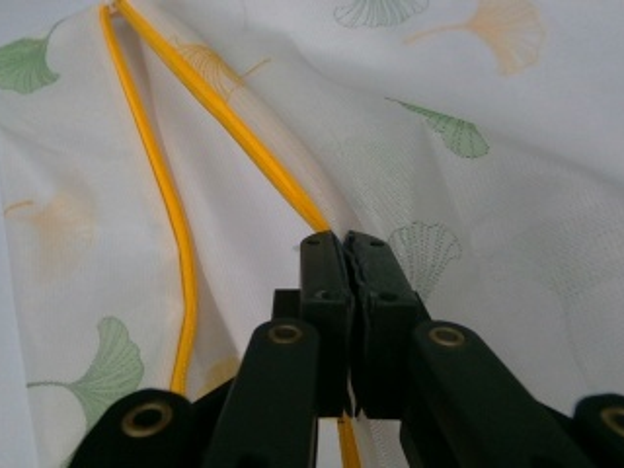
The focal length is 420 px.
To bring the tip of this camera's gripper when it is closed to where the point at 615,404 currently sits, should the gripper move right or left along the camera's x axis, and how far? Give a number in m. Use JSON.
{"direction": "right", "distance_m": 0.037}

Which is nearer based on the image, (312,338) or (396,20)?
(312,338)

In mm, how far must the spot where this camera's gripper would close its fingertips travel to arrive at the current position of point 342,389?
40

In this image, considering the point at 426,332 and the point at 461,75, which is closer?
the point at 426,332

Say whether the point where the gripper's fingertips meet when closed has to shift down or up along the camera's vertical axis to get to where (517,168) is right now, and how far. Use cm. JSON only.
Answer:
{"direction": "up", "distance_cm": 3.5}

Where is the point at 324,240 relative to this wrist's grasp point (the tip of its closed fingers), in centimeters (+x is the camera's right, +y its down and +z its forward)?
(-0.2, -0.7, -0.5)

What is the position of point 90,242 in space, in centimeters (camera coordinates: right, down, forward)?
(-9.8, 0.4, 18.3)

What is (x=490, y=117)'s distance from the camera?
17.9cm

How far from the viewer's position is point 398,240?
0.17 m

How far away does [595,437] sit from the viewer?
0.06 m

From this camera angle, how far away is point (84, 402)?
0.533ft

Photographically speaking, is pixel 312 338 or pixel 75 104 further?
pixel 75 104

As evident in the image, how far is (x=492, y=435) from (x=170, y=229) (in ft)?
0.51

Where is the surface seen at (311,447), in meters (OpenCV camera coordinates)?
(0.000, 0.025, 0.050)

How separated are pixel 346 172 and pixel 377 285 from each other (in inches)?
4.00

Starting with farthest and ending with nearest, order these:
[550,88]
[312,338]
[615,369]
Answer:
[550,88] > [615,369] > [312,338]

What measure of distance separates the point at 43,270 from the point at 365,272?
16.1 cm

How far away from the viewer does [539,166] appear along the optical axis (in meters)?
0.17

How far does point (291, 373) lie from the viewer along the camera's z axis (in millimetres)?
62

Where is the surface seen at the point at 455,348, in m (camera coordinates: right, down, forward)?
(0.023, 0.018, 0.068)

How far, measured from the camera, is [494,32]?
191mm

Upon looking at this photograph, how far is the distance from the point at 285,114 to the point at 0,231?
0.471ft

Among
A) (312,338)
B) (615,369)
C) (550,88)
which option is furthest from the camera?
(550,88)

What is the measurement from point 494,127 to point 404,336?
0.13 metres

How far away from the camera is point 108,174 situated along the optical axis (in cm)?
19.3

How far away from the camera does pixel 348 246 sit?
11.2 cm

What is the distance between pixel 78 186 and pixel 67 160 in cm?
1.6
